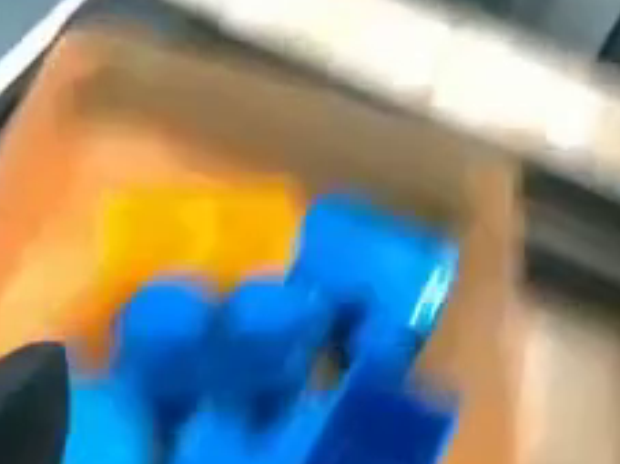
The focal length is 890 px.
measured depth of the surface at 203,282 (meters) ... 0.288
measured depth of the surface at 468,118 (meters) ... 0.457
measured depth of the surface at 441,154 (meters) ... 0.370
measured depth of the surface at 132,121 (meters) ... 0.353
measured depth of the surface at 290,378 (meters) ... 0.272
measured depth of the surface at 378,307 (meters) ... 0.332
